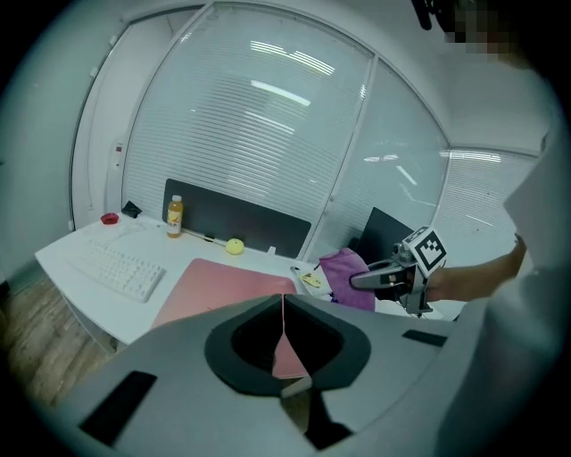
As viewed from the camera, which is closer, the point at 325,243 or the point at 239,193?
the point at 239,193

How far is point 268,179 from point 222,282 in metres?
0.510

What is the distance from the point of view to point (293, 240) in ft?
2.444

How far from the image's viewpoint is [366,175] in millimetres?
719

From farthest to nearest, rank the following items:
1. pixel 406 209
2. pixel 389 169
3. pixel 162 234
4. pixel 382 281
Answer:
pixel 406 209, pixel 389 169, pixel 162 234, pixel 382 281

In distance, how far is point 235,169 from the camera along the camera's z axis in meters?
0.611

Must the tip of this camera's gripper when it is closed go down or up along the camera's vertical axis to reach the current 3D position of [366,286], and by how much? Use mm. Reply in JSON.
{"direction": "down", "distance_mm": 57}

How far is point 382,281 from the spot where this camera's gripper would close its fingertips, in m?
0.207

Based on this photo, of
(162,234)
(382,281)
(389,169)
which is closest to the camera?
(382,281)

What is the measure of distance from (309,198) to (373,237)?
43.2cm

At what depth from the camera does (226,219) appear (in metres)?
0.646

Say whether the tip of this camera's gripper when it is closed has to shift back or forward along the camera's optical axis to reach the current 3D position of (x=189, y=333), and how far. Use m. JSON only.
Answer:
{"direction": "back", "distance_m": 0.064}

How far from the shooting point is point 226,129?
0.538 meters

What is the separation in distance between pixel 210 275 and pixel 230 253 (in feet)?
0.616

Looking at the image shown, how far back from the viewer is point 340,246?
2.797 feet

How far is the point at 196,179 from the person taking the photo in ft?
1.944

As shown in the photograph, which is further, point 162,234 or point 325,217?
point 325,217

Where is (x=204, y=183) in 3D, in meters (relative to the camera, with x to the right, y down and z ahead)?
(-0.394, -0.231, 0.607)

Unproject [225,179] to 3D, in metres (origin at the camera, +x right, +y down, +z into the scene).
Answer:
(-0.286, -0.245, 0.619)

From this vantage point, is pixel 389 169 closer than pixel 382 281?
No

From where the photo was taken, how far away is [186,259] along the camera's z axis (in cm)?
46.7

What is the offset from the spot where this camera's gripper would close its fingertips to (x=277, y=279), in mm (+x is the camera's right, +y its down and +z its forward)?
(-29, 170, 459)

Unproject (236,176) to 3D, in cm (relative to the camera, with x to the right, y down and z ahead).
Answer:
(-22.7, -26.2, 62.4)

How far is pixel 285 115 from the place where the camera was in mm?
558

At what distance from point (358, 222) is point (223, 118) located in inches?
38.50

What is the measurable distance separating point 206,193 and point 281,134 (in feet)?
1.533

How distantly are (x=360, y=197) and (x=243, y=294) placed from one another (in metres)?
0.825
